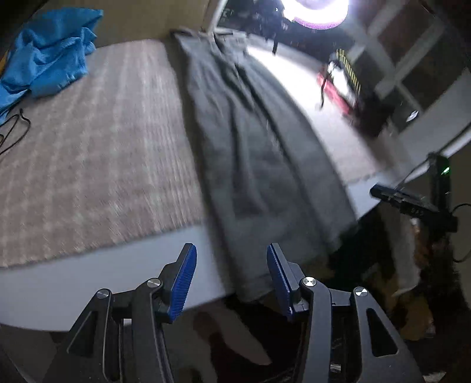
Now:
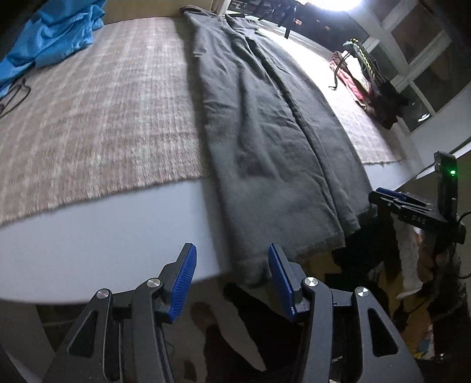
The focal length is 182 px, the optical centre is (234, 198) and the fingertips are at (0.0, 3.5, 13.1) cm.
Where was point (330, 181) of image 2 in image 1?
[314, 209]
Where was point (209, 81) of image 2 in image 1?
[204, 124]
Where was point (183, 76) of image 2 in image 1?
[180, 118]
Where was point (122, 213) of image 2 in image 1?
[145, 255]
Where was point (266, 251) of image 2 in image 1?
[261, 275]
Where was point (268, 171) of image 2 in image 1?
[260, 209]
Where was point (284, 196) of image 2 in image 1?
[274, 229]
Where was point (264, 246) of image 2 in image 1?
[260, 272]
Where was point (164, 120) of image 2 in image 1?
[168, 168]
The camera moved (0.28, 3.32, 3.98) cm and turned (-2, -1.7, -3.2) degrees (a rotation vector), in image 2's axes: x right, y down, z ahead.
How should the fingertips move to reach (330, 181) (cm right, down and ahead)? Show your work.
Same point in image 1: (314, 209)
Lens distortion: too large to triangulate
Depth by eye ≈ 19.8 cm
Right of the camera ≈ 11.8 cm
Down from the camera ≈ -2.1 cm
From the fingertips = (right, down, depth) - fingertips = (11.8, -2.1, 19.8) - (0.0, 3.5, 13.1) = (11.8, -5.6, 6.7) cm
Between the fingers? no
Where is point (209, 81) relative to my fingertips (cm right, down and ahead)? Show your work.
Same point in image 1: (204, 124)
Lens distortion: too large to triangulate
Depth by eye ≈ 18.7 cm
Right of the camera ≈ -3.1 cm
Down from the camera ≈ -14.3 cm
From the fingertips = (right, down, depth) - fingertips = (-3.1, -14.3, 18.7) - (0.0, 3.5, 13.1) = (-3.1, -17.8, 5.6) cm
Between the fingers? no
